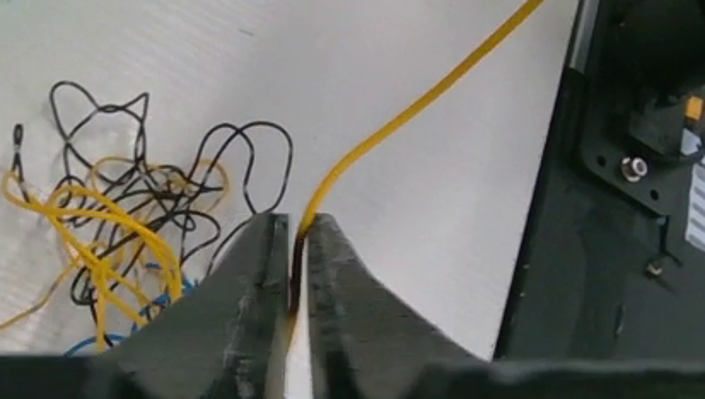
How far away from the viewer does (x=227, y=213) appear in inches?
12.01

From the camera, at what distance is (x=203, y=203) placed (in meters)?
0.301

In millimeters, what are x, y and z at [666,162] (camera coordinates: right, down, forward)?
(179, -22, 435)

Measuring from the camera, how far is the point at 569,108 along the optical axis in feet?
1.365

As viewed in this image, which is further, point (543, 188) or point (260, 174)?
point (543, 188)

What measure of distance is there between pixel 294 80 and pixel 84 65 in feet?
0.307

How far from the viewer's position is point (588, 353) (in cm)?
37.9

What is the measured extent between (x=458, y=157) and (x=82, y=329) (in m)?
0.194

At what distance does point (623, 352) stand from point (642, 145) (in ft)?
0.379

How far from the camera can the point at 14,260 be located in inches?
10.30

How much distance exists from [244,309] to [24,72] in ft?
0.747

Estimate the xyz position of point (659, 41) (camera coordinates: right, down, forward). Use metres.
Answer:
(0.171, -0.089, 0.419)

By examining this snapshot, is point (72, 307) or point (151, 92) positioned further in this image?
point (151, 92)

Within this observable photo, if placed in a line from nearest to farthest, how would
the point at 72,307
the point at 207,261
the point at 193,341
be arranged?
the point at 193,341
the point at 72,307
the point at 207,261

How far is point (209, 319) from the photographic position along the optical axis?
0.089 meters

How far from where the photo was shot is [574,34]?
438mm

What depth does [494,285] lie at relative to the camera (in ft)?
1.191

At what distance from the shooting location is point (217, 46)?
0.321 m

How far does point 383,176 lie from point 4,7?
17.8 centimetres

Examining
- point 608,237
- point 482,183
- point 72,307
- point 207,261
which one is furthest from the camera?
point 608,237

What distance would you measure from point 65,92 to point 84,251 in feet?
0.210

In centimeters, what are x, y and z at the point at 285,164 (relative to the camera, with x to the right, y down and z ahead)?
(-3.0, -1.6, 32.3)

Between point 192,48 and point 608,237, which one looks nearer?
point 192,48
